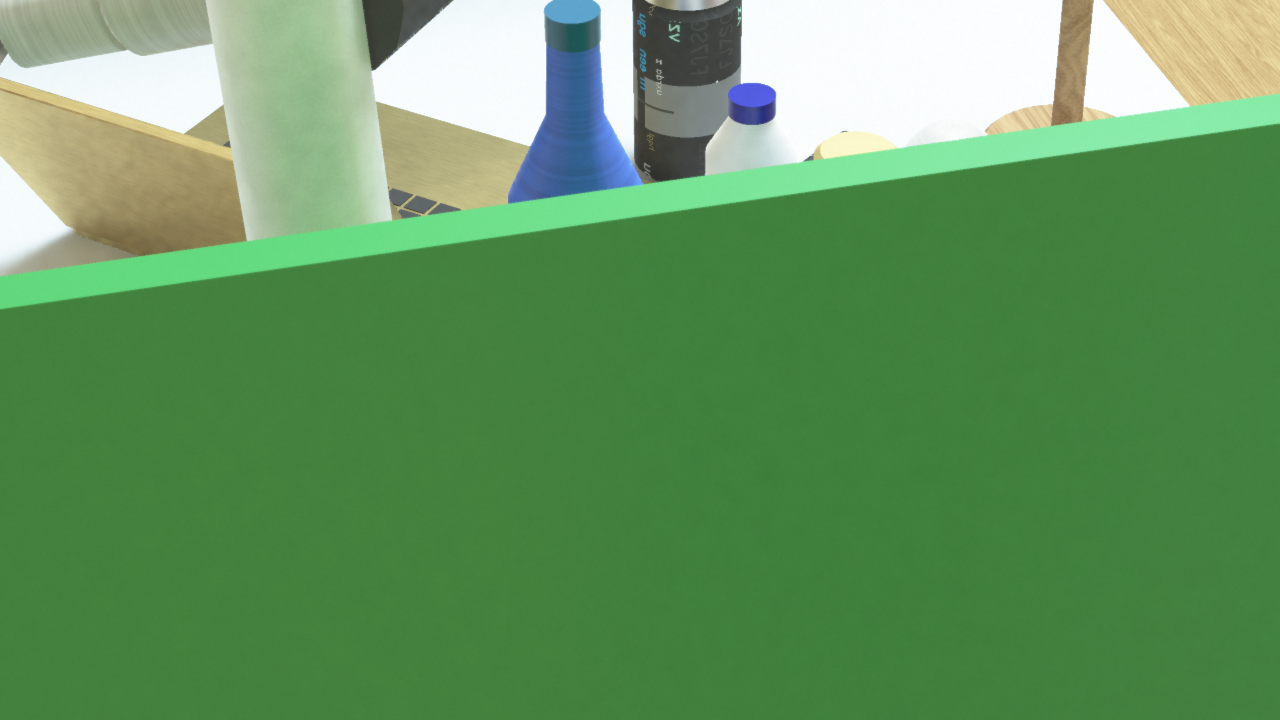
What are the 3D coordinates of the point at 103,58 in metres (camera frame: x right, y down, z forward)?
(-0.392, -0.220, 2.029)

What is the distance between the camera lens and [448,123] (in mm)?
1926

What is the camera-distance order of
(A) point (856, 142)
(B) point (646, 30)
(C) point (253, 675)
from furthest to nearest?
1. (B) point (646, 30)
2. (A) point (856, 142)
3. (C) point (253, 675)

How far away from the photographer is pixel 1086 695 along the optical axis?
3.832ft

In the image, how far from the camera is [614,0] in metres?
2.094

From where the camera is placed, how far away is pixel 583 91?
146.8cm

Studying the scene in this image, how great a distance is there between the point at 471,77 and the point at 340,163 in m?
0.707

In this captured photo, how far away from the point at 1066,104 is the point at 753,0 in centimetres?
32.1

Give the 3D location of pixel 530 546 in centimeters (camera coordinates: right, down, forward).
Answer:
(-4.1, 7.0, 104.6)

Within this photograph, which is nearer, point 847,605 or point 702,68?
point 847,605

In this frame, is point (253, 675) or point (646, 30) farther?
point (646, 30)

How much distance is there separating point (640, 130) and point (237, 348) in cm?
92.7

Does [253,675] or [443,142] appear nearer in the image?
[253,675]

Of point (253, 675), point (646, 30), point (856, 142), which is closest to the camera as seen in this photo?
point (253, 675)

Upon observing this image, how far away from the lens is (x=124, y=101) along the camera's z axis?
1.978m

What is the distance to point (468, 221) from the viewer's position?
3.186 feet

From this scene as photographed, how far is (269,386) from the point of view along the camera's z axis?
975 mm

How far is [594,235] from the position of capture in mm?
973

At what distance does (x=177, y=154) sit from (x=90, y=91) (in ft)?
1.399

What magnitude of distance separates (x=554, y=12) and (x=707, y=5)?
35.8 centimetres

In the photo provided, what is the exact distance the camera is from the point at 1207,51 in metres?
3.869

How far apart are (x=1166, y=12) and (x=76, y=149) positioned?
2565 mm

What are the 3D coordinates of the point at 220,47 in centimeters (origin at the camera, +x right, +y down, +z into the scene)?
(-19.3, -14.4, 128.1)
